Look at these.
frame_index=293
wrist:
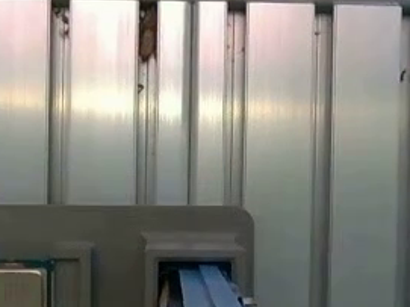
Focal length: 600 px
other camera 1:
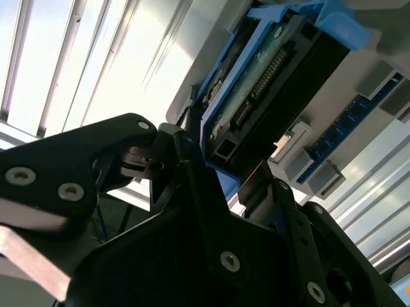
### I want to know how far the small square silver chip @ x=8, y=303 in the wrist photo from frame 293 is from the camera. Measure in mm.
Roughly 244 millimetres.

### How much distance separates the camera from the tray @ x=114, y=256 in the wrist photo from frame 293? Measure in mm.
Looks like 260 millimetres.

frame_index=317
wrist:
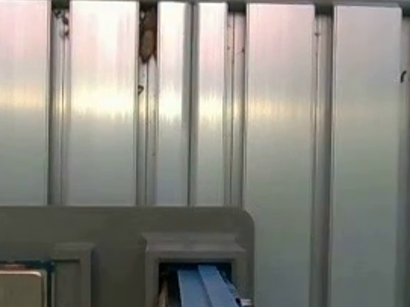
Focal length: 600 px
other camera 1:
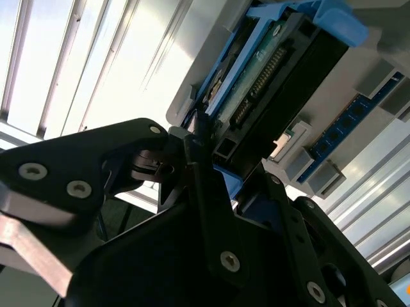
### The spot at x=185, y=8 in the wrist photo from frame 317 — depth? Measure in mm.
278 millimetres, roughly.

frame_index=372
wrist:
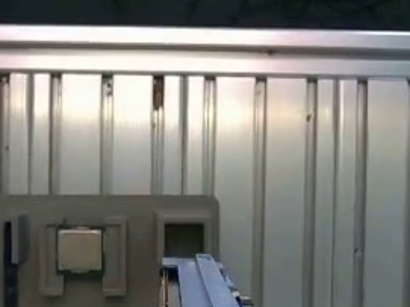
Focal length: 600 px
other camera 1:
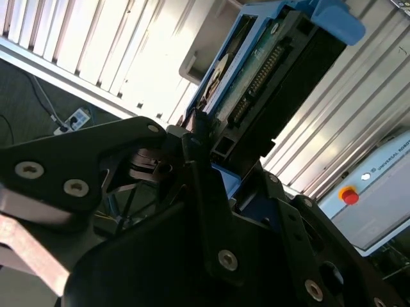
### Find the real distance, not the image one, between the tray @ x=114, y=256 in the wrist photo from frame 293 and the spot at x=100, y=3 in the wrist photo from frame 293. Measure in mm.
About 114 millimetres.

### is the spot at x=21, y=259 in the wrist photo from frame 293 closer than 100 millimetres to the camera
no

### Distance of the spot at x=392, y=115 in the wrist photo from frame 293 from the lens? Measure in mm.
Depth: 282 millimetres.

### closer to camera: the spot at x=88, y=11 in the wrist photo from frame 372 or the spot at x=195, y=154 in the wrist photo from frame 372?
The spot at x=195, y=154 in the wrist photo from frame 372 sits closer.

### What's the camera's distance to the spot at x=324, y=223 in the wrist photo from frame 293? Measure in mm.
The spot at x=324, y=223 in the wrist photo from frame 293 sits about 279 millimetres away.

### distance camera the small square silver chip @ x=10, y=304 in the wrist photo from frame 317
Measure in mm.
Roughly 244 millimetres.

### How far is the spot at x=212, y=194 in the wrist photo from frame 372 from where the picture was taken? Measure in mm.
471 millimetres, roughly.

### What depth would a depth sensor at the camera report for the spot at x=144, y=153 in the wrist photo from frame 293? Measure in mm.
About 275 millimetres from the camera.

